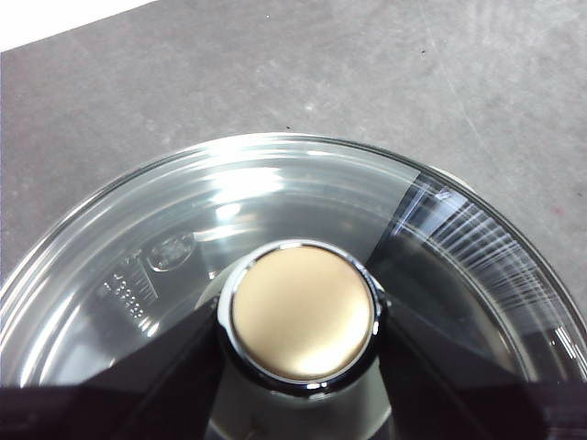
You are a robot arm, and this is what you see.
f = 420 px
Looking through the camera, the lid at x=138, y=258 is about 8 inches away.
The round chrome-ringed knob at x=298, y=306 is at a depth of 4 inches.
